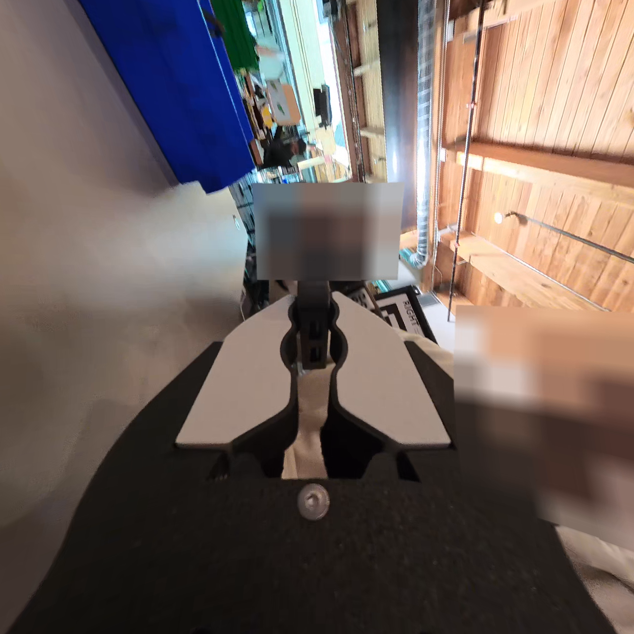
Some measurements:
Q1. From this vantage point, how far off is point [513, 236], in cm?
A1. 350 cm

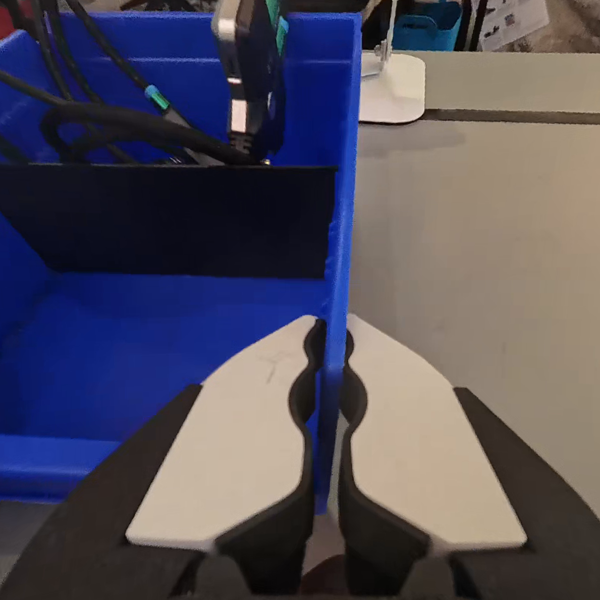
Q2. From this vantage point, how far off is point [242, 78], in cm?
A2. 22 cm

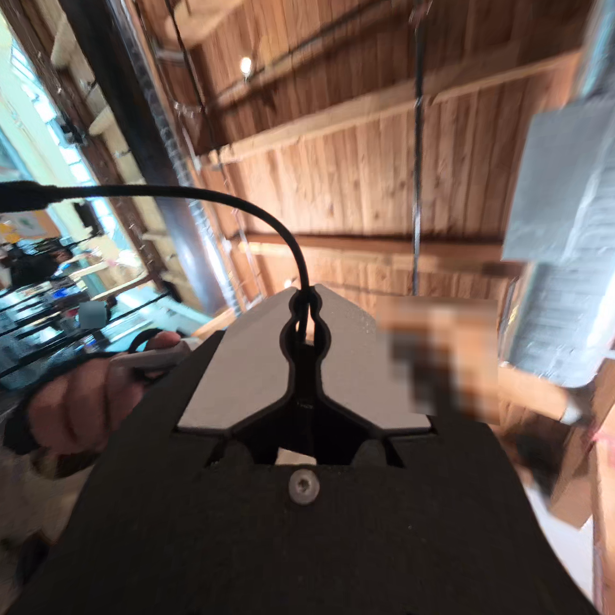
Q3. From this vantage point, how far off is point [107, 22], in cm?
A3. 279 cm

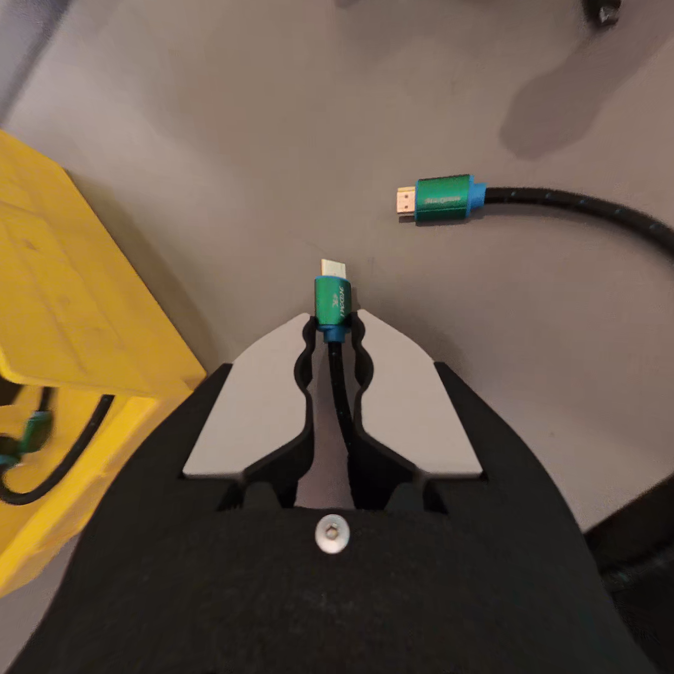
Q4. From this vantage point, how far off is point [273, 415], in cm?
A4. 8 cm

